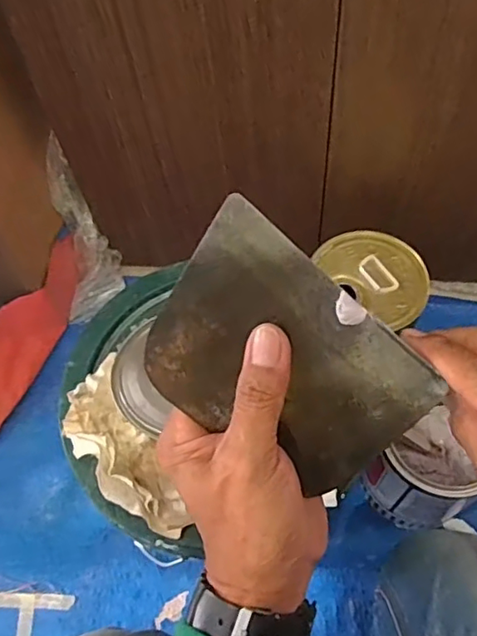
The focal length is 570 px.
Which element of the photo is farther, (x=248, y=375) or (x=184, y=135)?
(x=184, y=135)

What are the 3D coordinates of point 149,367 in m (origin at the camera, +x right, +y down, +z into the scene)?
(-0.043, 0.025, 0.285)

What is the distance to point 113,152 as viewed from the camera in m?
0.795

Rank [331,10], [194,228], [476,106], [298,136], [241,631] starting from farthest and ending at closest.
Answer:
[194,228] → [298,136] → [476,106] → [331,10] → [241,631]

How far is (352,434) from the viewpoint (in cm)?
29.2

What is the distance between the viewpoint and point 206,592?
0.900 ft

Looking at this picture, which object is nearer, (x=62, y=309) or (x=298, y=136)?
(x=298, y=136)

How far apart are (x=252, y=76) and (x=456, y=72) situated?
225 millimetres

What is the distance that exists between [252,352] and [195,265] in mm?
50

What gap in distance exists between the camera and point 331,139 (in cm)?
72.7

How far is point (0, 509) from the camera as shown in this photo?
83.9cm

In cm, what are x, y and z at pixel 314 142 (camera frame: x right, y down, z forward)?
(9.9, -22.1, 73.4)

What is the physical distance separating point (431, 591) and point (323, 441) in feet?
1.047

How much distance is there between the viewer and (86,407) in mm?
558

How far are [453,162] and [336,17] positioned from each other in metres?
0.257

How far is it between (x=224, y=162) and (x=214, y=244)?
532 millimetres

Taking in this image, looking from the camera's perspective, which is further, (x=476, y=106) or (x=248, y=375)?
(x=476, y=106)

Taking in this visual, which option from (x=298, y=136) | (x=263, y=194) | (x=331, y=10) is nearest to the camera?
(x=331, y=10)

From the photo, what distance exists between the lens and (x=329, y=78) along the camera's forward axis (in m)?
0.652

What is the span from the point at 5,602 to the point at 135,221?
57.4cm

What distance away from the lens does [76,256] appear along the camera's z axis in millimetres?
981

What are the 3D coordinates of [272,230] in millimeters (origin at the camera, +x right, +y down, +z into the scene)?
(17, -41, 274)

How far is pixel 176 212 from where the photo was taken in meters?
0.876
